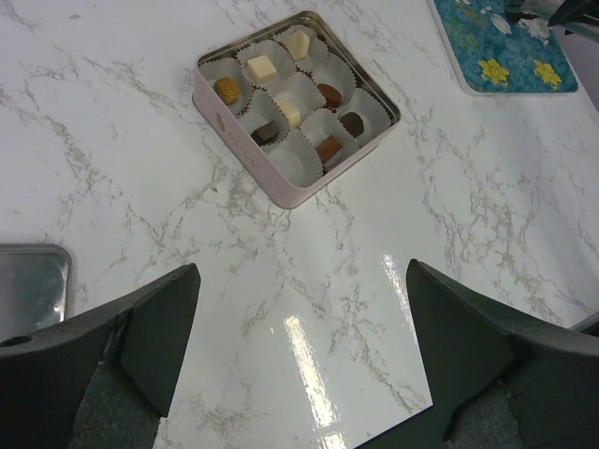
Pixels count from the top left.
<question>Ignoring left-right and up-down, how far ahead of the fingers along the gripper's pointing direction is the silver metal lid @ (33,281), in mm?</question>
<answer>The silver metal lid @ (33,281) is 85 millimetres ahead.</answer>
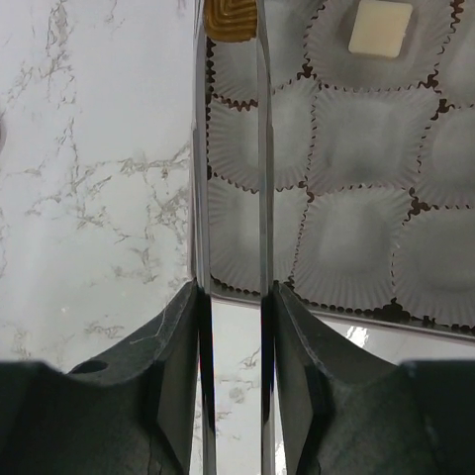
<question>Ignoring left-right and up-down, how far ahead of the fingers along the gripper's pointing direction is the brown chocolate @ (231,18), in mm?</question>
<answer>The brown chocolate @ (231,18) is 60 millimetres ahead.</answer>
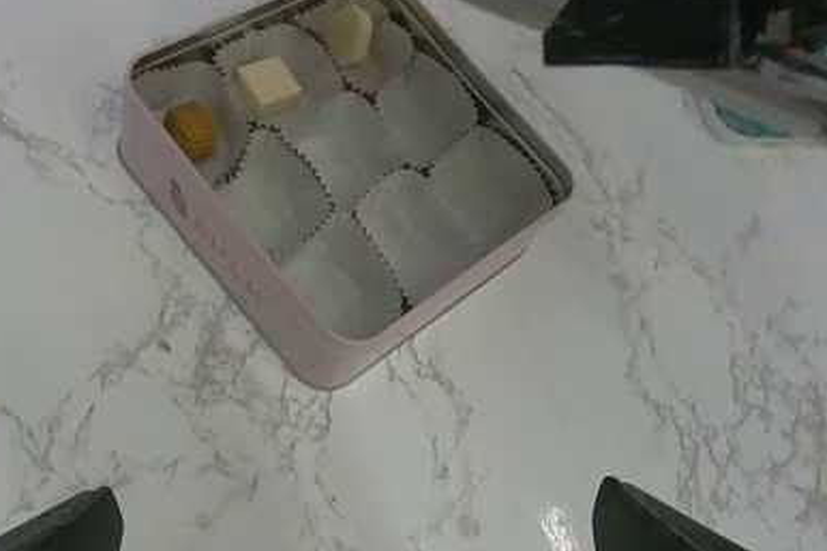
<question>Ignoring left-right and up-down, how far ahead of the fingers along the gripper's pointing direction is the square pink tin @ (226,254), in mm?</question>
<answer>The square pink tin @ (226,254) is 235 millimetres ahead.</answer>
